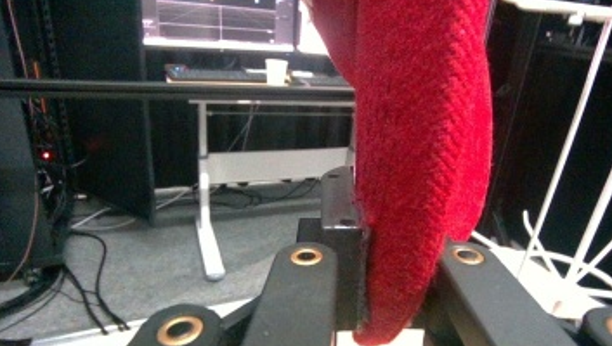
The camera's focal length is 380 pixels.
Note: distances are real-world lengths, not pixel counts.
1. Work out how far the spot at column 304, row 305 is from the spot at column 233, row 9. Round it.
1.5 m
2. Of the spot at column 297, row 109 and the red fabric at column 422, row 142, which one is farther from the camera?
the spot at column 297, row 109
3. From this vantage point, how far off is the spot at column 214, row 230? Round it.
1.8 m
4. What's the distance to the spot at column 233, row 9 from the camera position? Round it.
1.4 m
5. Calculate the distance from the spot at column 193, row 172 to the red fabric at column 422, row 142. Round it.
2.1 m
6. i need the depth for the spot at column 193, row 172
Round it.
2.0 m
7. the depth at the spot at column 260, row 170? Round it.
1.7 m
